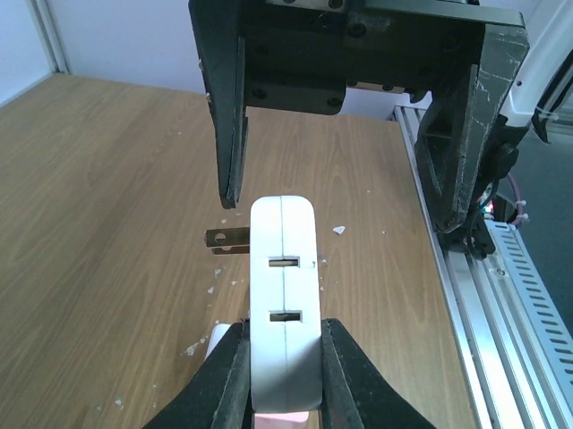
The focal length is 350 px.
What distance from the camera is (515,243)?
1.551 ft

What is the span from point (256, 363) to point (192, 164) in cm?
49.3

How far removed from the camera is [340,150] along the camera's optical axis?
1.975ft

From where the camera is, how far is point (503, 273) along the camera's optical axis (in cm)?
43.0

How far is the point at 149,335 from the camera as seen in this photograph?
33.0cm

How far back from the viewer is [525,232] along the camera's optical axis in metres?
0.49

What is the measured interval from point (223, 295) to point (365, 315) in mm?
152

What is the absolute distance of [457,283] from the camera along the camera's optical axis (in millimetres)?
416

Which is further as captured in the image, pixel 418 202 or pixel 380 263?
pixel 418 202

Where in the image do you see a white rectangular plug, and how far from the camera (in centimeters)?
[285,290], 8.1 centimeters

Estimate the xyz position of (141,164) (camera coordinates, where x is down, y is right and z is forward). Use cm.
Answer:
(-7.9, -21.3, 51.7)

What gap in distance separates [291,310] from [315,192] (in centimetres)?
43.7

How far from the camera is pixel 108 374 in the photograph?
0.30m

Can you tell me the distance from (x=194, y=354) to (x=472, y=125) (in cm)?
29.2

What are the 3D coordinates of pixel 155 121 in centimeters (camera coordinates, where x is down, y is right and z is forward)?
(-16.8, -22.6, 60.9)

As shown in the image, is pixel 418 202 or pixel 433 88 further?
pixel 418 202

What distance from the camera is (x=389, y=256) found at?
436 millimetres

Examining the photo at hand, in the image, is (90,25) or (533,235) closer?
(533,235)
